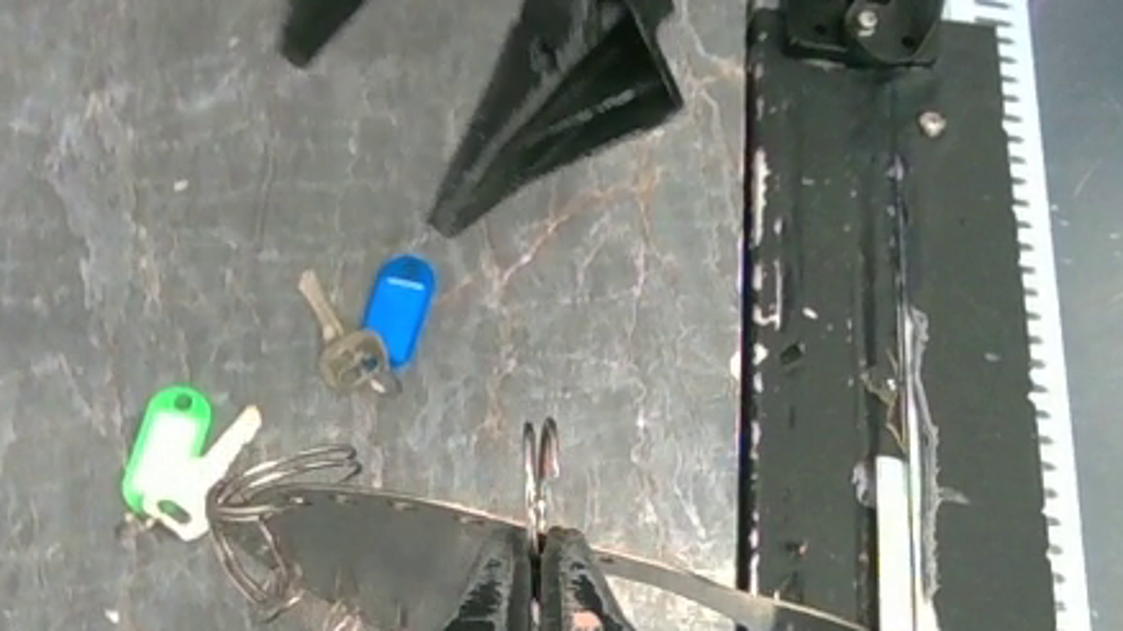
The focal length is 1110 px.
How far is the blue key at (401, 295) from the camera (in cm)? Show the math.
Actual size ~ 3.8 cm
Endpoints: (385, 346), (415, 256)
Size in the image = sqrt((415 - 385)**2 + (346 - 256)**2) = 95 px
Depth = focal length * actual size / size in the image = 1110 * 3.8 / 95 = 44.4 cm
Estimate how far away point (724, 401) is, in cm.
42.2
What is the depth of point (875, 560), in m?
0.404
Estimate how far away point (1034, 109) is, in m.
0.490
